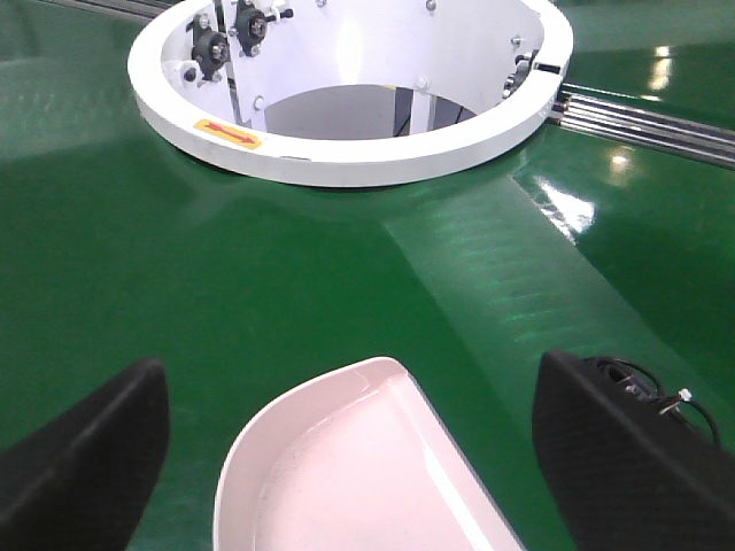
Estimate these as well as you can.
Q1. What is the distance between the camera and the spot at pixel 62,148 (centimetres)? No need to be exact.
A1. 66

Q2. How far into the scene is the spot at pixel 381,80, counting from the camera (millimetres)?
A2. 1134

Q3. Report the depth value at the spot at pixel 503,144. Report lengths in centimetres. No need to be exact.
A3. 63

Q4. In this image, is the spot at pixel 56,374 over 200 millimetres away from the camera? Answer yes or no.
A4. Yes

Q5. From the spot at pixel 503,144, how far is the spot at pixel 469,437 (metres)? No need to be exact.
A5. 0.35

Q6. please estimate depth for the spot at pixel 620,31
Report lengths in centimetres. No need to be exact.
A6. 90

